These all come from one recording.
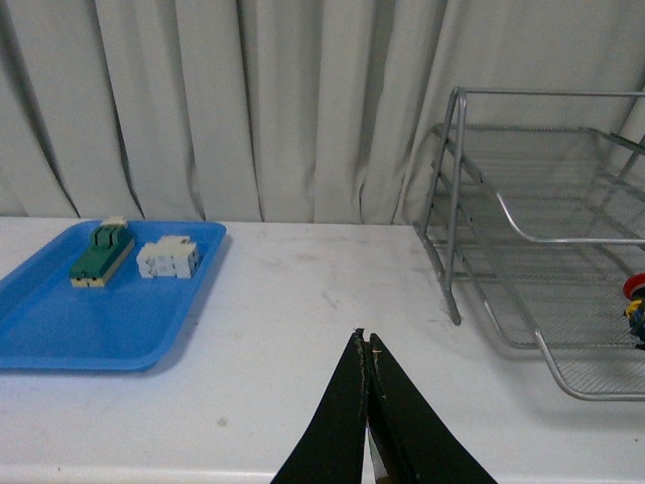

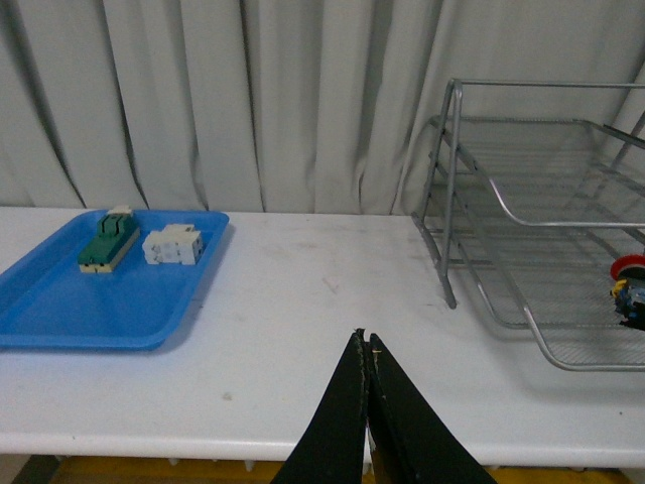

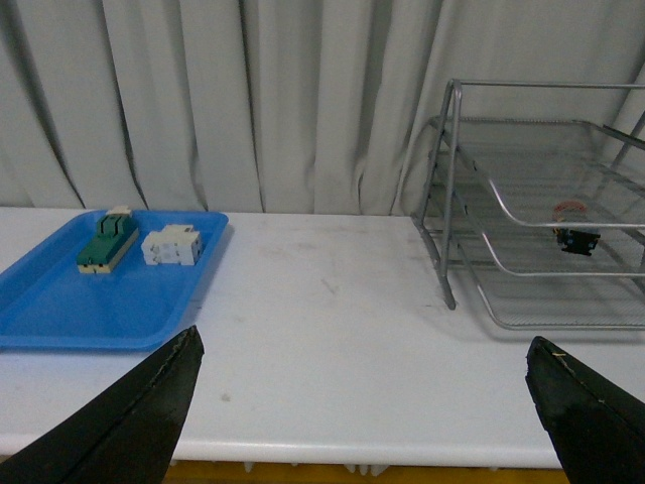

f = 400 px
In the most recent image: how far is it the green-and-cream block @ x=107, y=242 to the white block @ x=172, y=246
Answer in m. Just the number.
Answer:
0.105
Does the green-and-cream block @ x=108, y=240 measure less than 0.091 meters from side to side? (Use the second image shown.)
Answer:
yes
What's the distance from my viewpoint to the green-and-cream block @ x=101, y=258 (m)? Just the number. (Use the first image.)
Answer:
0.574
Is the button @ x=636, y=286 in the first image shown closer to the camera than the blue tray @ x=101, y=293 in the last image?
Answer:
yes
